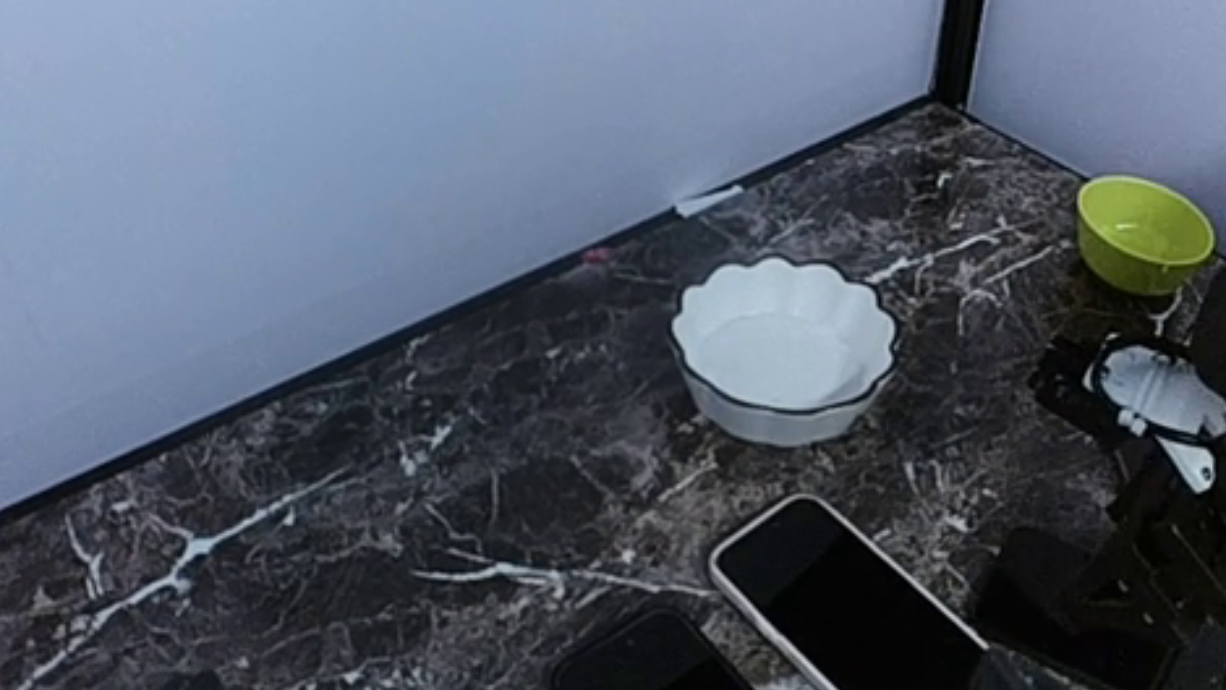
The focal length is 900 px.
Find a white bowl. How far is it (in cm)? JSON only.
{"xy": [788, 343], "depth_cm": 56.0}
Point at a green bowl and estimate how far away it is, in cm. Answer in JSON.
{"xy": [1141, 218], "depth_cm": 62.0}
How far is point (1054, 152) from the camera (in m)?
0.82
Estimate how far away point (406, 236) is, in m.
0.60
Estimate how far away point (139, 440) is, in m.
0.54
